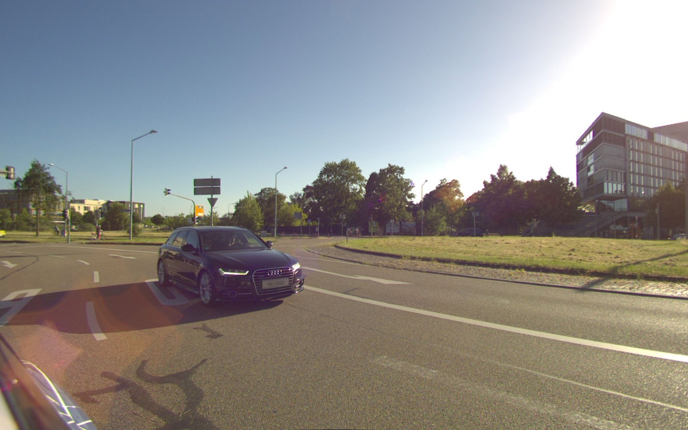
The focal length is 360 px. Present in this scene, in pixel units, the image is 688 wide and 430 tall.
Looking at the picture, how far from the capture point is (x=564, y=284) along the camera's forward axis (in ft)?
26.8

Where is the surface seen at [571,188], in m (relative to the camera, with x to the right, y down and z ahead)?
(39.95, -4.18, 61.41)

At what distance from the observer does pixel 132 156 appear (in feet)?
112

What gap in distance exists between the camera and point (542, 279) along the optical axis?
9.10 m

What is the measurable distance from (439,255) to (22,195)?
6410 cm

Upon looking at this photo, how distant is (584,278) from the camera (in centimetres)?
887

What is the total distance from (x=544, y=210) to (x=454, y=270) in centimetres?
5943

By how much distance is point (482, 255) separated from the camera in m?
14.4

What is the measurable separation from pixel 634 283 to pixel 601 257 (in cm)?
605

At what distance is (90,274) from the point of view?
38.1ft

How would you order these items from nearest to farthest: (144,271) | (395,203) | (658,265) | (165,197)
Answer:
(658,265)
(144,271)
(165,197)
(395,203)

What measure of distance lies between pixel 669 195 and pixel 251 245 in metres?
90.1

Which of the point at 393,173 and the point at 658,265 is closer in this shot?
the point at 658,265

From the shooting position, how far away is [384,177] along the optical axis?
78882mm

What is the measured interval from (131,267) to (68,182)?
167 feet

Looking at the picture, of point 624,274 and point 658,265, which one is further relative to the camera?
point 658,265

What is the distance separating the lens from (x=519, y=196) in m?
64.9

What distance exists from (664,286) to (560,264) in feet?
9.14

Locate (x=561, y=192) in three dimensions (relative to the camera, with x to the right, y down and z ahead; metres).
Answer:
(38.23, -3.46, 61.26)

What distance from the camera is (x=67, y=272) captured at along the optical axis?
12256mm

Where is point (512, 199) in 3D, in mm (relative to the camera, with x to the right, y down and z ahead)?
(30386, -2426, 62414)

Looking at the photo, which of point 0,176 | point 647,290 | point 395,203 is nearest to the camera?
point 647,290

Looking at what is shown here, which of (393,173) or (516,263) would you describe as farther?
(393,173)
